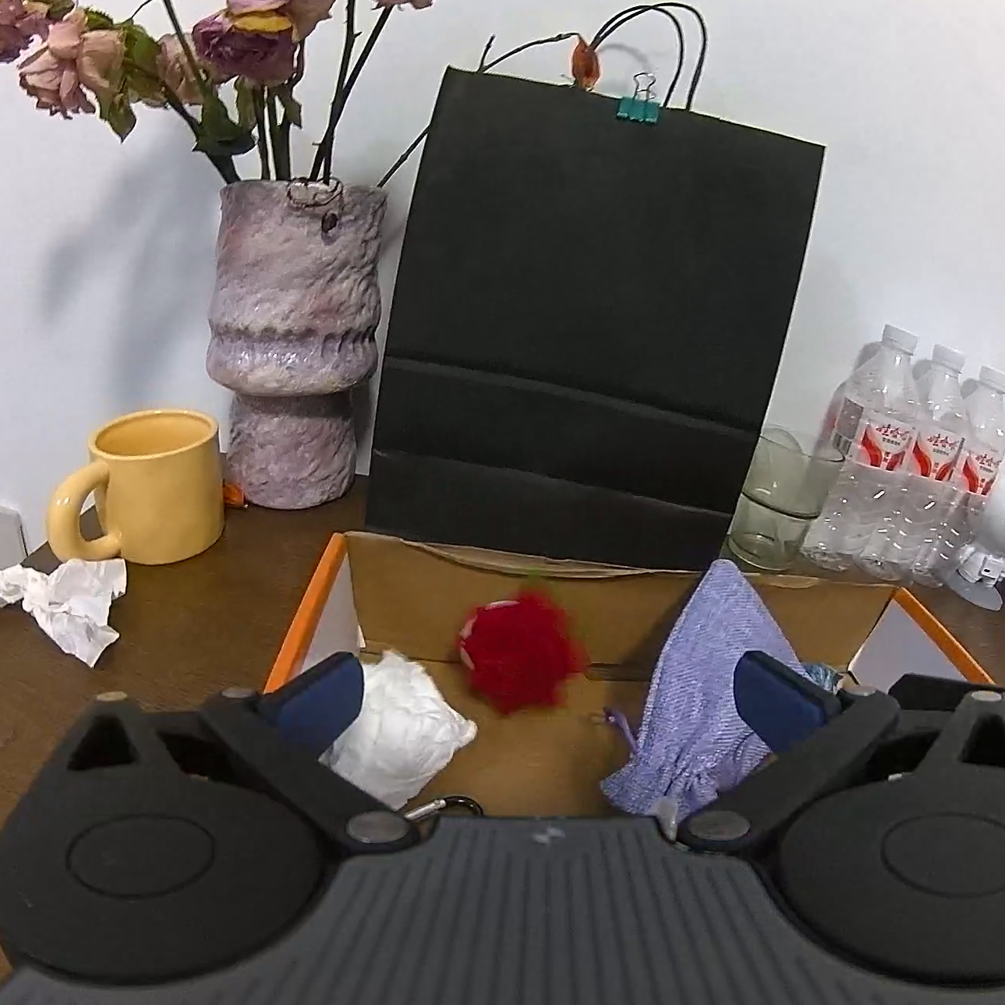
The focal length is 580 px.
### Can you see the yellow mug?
Yes

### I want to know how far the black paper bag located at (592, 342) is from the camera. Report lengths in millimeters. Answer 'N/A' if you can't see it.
357

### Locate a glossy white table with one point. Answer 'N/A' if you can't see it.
N/A

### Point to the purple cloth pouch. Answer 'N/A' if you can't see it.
(709, 693)

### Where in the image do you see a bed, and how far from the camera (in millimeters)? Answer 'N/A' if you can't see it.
N/A

